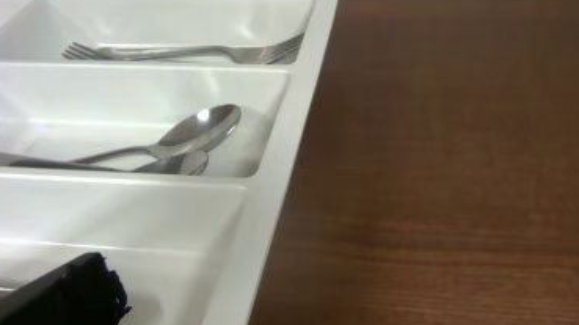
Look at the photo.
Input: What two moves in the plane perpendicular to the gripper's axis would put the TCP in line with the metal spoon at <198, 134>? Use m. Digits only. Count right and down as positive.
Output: [-0.104, 0.090]
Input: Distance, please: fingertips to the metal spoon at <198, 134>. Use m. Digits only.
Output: 0.257
